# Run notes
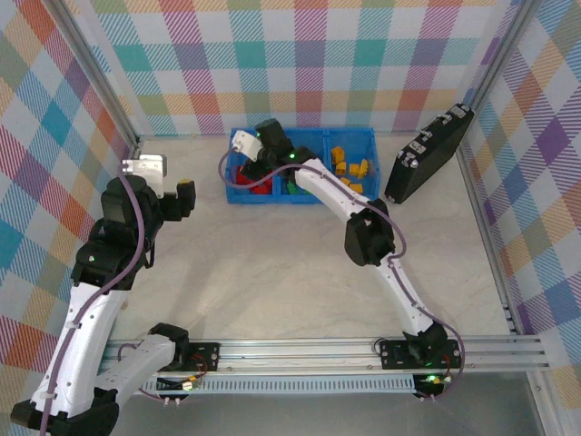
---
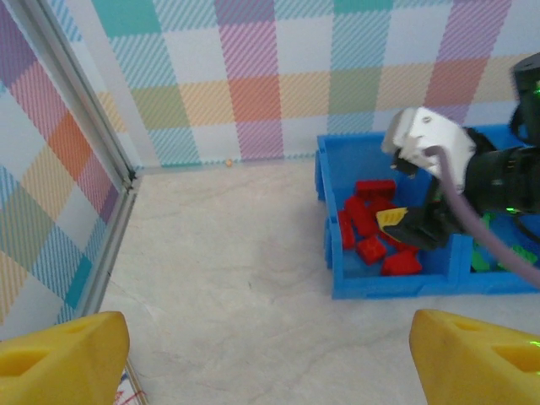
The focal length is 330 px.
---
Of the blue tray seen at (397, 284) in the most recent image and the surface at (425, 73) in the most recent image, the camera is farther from the surface at (425, 73) in the most recent image.
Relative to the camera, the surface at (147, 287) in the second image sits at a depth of 50 cm.
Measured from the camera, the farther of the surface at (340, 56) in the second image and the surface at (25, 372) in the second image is the surface at (340, 56) in the second image.
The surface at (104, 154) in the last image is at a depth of 64 cm.
